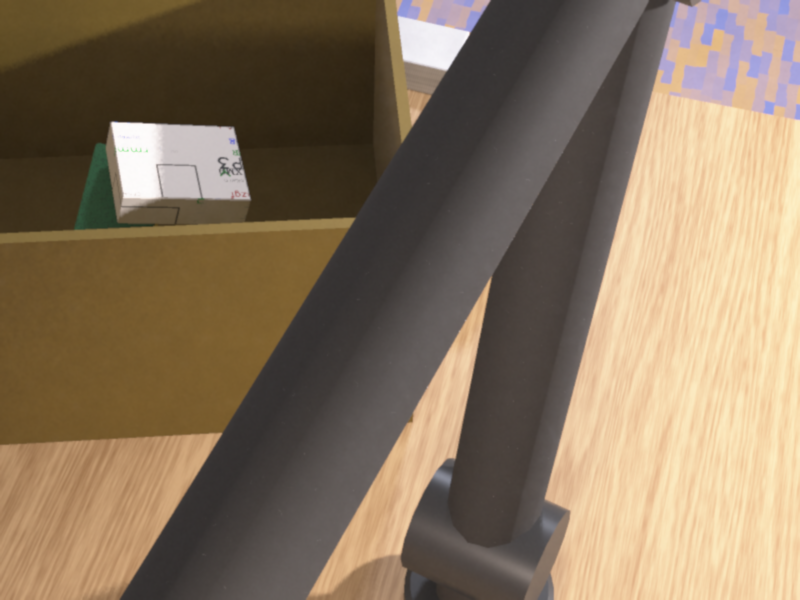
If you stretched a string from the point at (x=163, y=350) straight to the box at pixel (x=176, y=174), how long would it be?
~130 millimetres

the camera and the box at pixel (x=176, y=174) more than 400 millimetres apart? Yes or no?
yes

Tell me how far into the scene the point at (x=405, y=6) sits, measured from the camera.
~2604 millimetres

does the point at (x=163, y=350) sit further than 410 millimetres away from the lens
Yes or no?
yes

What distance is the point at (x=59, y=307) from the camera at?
~980 millimetres

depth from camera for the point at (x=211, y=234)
~938 millimetres

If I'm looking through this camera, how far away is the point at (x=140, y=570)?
~534 millimetres

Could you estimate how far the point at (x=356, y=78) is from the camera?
~1238 millimetres

